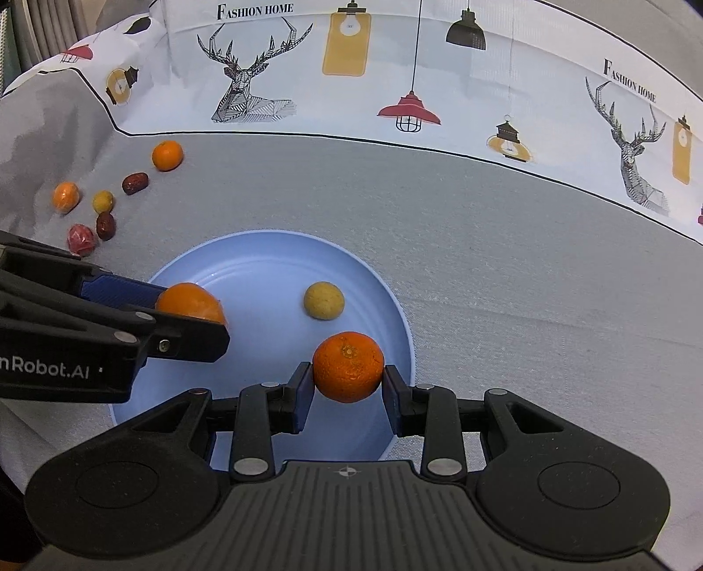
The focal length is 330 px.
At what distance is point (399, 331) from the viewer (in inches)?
7.96

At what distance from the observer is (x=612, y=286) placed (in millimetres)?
252

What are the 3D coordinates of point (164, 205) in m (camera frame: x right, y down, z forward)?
(-0.191, -0.092, 0.294)

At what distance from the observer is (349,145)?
35.3 centimetres

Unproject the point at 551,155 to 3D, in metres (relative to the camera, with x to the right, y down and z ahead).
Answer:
(0.277, -0.190, 0.359)

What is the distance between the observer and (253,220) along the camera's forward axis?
0.929ft

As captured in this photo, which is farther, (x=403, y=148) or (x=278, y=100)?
(x=278, y=100)

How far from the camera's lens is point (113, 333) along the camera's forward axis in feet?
0.25

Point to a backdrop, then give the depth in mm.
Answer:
[396,53], 362 mm

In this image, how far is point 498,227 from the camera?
0.941 ft

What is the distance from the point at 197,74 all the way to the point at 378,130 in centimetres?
33.1

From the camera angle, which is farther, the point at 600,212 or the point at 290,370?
the point at 600,212

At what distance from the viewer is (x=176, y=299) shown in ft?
0.46

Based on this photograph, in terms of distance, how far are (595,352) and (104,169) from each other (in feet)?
1.96

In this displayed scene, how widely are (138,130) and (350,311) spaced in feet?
1.45

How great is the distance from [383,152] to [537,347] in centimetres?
25.9

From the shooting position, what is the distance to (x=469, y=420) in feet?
0.28

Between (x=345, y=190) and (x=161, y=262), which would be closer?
(x=161, y=262)
